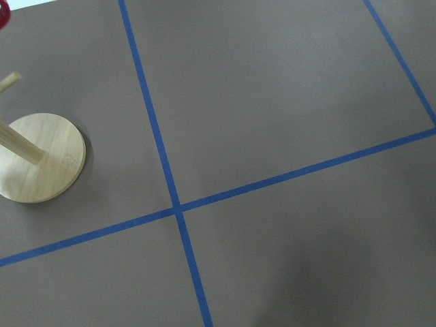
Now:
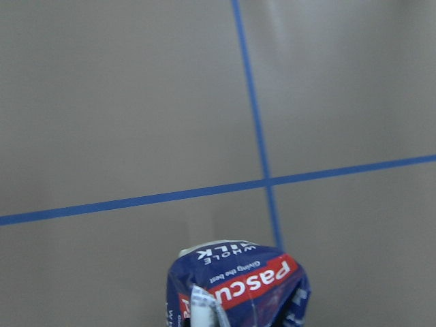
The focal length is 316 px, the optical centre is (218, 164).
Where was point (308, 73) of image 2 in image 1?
out of view
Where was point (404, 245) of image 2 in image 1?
out of view
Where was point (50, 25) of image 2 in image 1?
[258, 34]
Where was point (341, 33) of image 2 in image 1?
out of view
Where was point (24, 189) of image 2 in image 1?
[287, 156]
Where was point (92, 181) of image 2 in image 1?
[333, 140]
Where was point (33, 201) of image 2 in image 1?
[296, 164]
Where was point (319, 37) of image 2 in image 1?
out of view
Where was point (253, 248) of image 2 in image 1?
out of view
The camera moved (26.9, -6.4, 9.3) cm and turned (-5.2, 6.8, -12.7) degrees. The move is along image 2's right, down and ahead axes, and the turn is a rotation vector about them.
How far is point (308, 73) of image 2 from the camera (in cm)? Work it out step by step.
In image 1: out of view, so can't triangulate
Estimated depth ≈ 46.4 cm
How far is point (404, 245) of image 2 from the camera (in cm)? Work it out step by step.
In image 1: out of view, so can't triangulate
Estimated depth ≈ 44.2 cm
